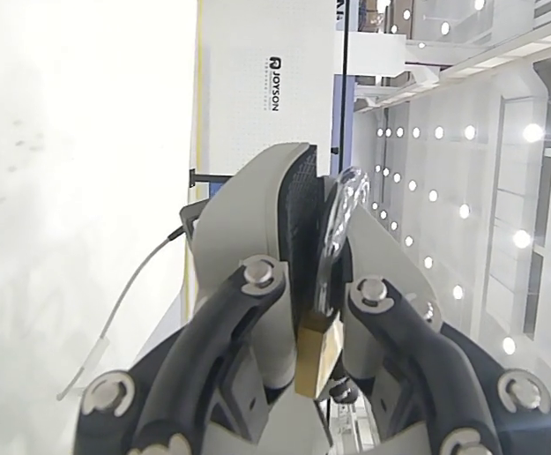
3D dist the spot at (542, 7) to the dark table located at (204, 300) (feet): No dark table in view
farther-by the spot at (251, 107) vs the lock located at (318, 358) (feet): 10
